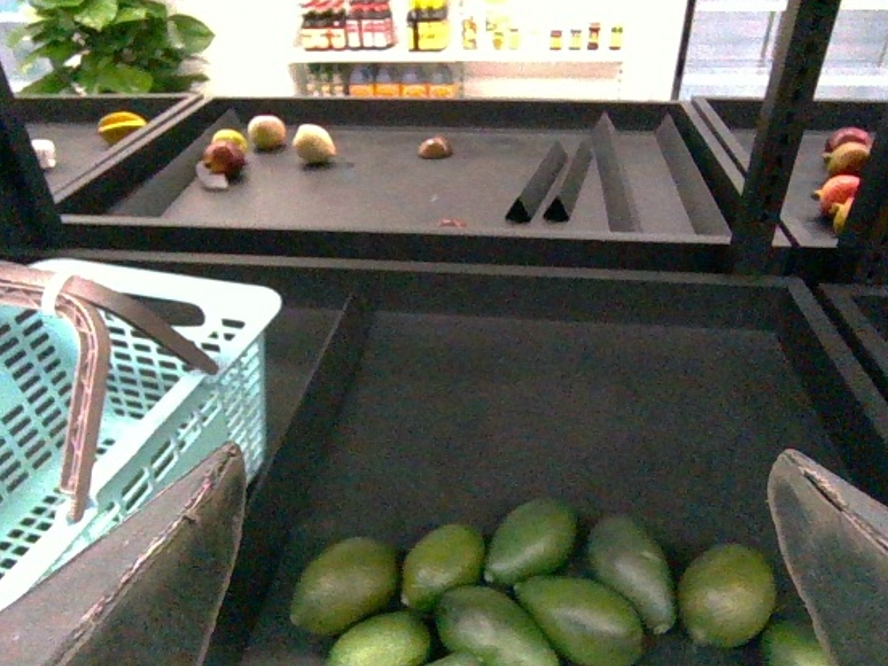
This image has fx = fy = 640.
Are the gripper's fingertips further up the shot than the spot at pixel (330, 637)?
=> yes
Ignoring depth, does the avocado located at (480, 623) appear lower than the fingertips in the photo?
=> yes
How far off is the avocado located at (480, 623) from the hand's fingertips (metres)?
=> 0.419 metres
